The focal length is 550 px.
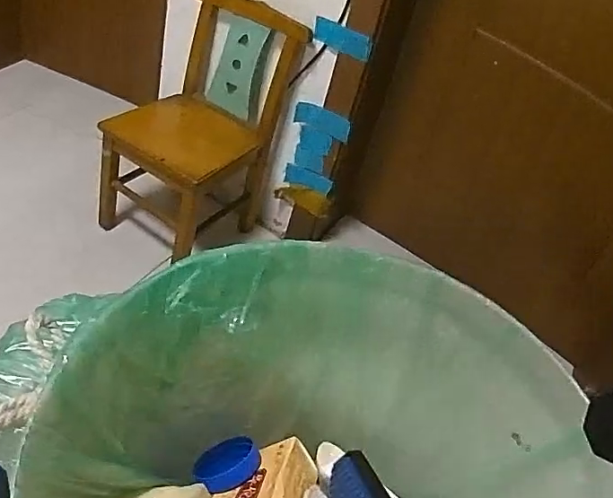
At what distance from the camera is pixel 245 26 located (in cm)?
114.5

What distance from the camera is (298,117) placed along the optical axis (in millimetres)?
1216

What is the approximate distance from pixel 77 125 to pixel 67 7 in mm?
449

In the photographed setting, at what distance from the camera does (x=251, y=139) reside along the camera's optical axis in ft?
3.997

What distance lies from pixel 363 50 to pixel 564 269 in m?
0.715

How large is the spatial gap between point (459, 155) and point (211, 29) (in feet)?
2.122

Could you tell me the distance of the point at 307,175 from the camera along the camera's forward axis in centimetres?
129.0

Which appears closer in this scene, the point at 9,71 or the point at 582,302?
the point at 582,302

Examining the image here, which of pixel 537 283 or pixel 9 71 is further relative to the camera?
pixel 9 71

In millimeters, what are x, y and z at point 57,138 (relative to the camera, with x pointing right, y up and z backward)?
(-740, 360, -1553)

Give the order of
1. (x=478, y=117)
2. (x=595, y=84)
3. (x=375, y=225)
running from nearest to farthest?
(x=595, y=84) → (x=478, y=117) → (x=375, y=225)

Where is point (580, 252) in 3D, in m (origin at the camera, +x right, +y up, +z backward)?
(0.683, 0.015, -1.252)

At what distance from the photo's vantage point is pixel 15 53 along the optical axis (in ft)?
6.063

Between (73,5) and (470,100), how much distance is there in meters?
1.303

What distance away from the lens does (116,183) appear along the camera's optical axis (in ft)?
4.075

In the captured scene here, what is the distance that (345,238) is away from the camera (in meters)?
1.493

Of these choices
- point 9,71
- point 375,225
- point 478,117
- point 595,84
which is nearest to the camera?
point 595,84

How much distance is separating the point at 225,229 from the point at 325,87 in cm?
45.0

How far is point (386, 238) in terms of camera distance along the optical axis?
1540mm

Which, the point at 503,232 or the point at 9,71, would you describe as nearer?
the point at 503,232

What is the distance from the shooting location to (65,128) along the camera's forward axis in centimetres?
160.4

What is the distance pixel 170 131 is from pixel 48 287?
44.2 cm

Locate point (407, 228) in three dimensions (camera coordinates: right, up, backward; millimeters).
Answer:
(278, 60, -1494)
